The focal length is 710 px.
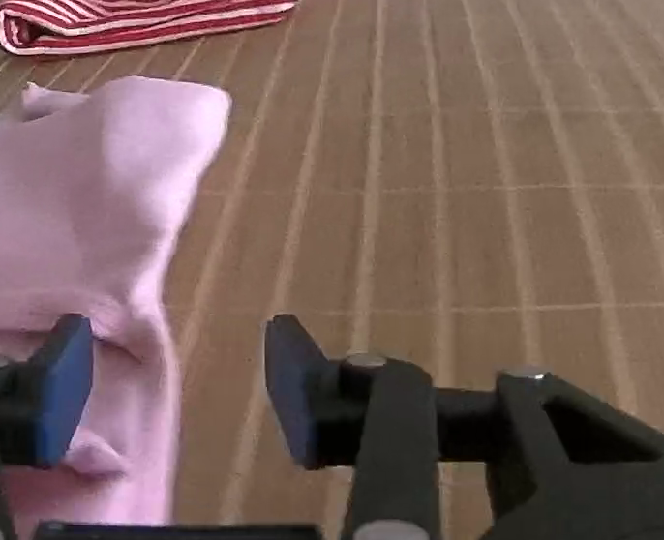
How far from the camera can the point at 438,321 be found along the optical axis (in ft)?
0.758

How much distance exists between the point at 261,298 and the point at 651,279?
13.6cm

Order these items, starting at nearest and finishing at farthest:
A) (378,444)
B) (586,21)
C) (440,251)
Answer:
(378,444) < (440,251) < (586,21)

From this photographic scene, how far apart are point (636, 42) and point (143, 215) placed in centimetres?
29.0

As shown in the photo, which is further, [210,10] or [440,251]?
[210,10]

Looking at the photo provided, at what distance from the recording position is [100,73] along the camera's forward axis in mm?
400

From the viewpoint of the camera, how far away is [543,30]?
38.9cm

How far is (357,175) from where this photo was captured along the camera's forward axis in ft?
0.967

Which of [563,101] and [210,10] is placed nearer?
[563,101]

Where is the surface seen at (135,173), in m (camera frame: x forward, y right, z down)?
(0.266, -0.074, -0.036)

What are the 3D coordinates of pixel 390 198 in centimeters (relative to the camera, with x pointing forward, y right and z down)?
(28.1, 2.3, -2.7)

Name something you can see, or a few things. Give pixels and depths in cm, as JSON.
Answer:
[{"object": "bamboo mat", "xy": [522, 129], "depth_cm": 31.1}]

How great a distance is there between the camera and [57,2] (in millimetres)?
418

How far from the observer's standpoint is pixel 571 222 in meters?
0.261

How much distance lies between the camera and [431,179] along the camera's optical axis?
0.289 m

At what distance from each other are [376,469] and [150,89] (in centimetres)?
25.4

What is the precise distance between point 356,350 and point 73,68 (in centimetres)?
28.8

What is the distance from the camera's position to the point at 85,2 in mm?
427
